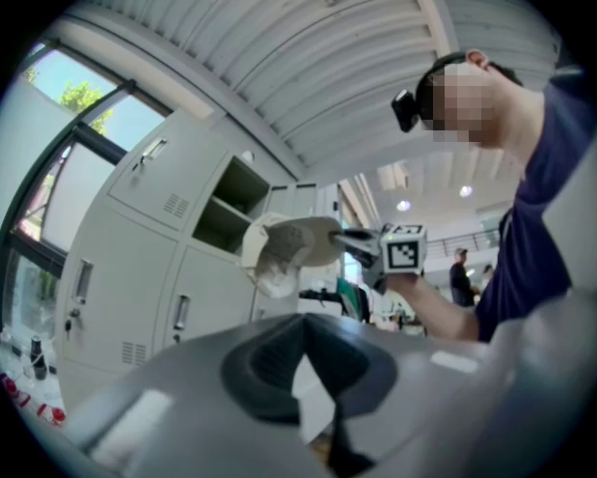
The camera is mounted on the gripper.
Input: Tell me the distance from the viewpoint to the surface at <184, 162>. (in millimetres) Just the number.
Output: 410
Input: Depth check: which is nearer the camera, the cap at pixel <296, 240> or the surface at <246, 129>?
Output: cap at pixel <296, 240>
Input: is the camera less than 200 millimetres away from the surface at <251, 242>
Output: No.
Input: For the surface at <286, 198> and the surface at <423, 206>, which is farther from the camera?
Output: surface at <423, 206>
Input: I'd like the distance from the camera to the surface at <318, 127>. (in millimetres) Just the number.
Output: 1359
